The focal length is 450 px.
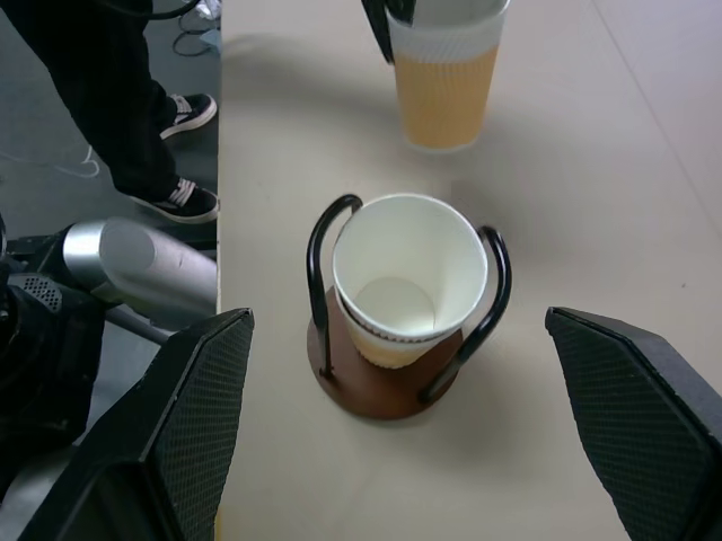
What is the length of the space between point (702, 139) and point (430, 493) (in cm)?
39.7

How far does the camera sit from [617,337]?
7.8 centimetres

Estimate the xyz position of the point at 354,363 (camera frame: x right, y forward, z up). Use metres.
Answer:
(0.000, 0.292, -0.061)

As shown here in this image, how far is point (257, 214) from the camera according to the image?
351mm

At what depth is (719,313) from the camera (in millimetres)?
327

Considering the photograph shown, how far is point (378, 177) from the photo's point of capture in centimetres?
36.7

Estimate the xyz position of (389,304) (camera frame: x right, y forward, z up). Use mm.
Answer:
(23, 294, -23)

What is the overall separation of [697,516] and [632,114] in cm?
44.7

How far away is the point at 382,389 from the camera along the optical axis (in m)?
0.285

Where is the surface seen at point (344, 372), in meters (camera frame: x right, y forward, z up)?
(-0.007, 0.290, -0.066)

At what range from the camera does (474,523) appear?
0.260 metres

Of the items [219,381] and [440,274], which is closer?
[219,381]

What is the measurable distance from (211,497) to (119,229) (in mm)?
429

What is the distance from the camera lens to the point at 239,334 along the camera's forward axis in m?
0.094

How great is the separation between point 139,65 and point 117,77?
56 millimetres

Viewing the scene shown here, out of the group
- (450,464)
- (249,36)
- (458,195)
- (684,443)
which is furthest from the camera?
(249,36)

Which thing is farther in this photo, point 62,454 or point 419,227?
point 62,454

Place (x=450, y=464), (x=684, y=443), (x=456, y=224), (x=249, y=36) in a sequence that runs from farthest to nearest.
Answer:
(x=249, y=36) > (x=450, y=464) > (x=456, y=224) > (x=684, y=443)

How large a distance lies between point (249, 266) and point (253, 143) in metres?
0.118

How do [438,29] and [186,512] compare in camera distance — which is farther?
[438,29]

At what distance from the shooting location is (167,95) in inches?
52.03

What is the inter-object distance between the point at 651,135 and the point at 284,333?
1.219ft

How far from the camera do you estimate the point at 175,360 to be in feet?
0.237
